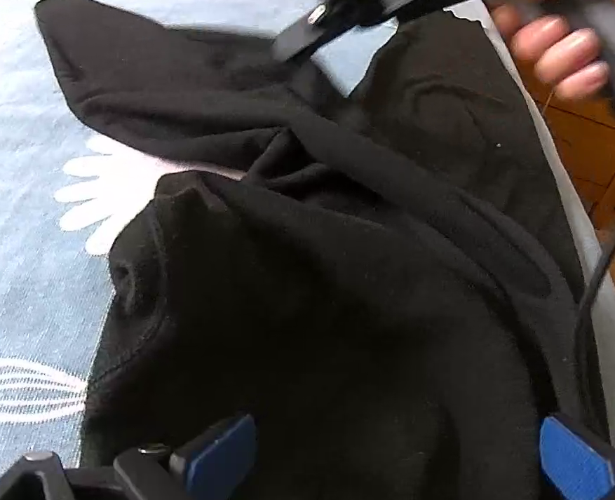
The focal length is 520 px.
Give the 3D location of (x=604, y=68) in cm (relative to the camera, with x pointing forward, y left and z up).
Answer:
(18.3, -12.1, 8.0)

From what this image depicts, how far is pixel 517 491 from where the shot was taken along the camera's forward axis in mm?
156

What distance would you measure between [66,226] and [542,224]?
261mm

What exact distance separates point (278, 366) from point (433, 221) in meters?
0.101

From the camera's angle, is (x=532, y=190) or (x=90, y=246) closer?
(x=90, y=246)

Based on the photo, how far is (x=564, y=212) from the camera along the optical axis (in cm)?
30.2

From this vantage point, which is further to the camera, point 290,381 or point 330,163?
point 330,163

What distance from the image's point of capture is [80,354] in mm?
180

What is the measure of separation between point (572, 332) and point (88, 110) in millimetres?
291

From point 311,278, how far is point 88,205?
125mm

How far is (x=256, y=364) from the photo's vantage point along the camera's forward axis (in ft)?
0.571

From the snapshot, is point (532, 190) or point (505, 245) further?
point (532, 190)

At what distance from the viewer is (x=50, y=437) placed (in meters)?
0.155

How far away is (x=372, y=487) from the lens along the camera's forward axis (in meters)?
0.154

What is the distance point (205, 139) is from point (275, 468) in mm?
172

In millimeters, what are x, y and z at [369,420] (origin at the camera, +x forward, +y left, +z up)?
(172, -21, -59)

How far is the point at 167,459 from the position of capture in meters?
0.095

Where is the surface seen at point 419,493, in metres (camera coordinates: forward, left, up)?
(0.153, -0.035, -0.079)

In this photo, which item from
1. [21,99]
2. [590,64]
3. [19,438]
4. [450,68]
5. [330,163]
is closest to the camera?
[19,438]

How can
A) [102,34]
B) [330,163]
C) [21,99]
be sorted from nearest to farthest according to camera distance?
[330,163] → [21,99] → [102,34]

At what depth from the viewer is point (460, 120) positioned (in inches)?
14.33

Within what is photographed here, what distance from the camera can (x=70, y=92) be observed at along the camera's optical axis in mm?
303

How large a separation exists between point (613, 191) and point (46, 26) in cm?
115.8
